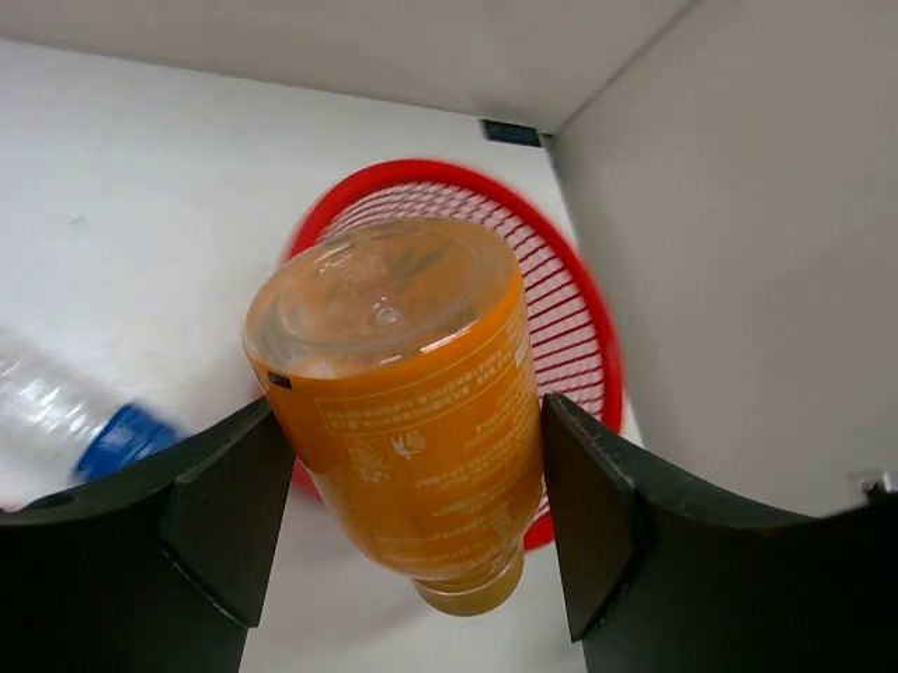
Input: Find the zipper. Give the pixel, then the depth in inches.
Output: Not visible.
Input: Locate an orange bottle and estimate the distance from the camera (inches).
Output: column 400, row 407, 3.9 in
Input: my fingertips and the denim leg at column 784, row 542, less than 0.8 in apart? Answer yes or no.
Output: Not in this picture.
